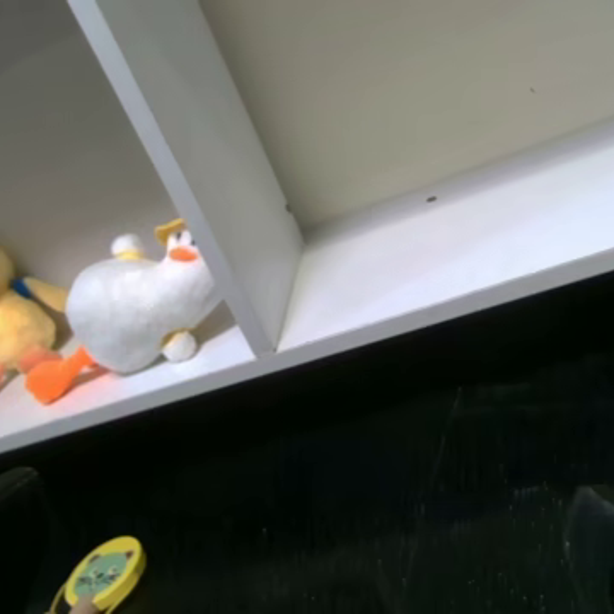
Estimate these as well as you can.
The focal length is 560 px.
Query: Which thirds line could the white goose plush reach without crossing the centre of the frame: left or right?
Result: left
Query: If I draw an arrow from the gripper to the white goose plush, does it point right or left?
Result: left
